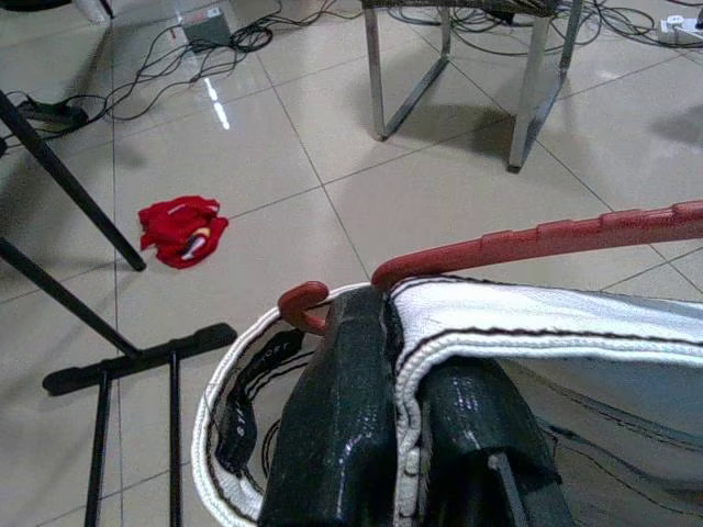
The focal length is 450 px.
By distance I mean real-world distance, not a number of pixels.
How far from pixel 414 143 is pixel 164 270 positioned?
71.3 cm

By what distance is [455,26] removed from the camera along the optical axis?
1.48 meters

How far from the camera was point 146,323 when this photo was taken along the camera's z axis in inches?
38.53

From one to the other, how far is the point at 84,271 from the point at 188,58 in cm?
93.6

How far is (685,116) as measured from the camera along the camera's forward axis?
1095 millimetres

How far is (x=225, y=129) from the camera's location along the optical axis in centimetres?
134.1

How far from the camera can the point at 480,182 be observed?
1.07 meters

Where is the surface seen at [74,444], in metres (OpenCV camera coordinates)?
(-0.529, 0.340, 0.838)

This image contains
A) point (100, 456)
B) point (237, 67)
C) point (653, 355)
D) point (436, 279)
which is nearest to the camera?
point (653, 355)

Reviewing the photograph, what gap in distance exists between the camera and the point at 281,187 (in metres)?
1.16

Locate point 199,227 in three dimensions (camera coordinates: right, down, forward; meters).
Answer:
(-0.374, -0.090, 1.077)

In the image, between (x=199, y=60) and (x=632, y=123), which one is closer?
(x=632, y=123)

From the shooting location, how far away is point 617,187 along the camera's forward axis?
1007 millimetres

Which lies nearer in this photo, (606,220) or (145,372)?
(606,220)

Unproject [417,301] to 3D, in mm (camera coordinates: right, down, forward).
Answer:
(11, 6, 75)

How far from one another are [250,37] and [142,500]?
153.3 cm

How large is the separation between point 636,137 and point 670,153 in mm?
83

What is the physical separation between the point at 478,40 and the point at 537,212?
2.411 feet

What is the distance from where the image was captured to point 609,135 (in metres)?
1.10

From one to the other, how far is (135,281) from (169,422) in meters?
0.38

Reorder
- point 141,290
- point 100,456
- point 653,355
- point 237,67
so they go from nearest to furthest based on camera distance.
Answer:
point 653,355
point 100,456
point 141,290
point 237,67

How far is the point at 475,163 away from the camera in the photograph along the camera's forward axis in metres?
1.11

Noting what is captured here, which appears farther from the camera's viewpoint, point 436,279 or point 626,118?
point 626,118
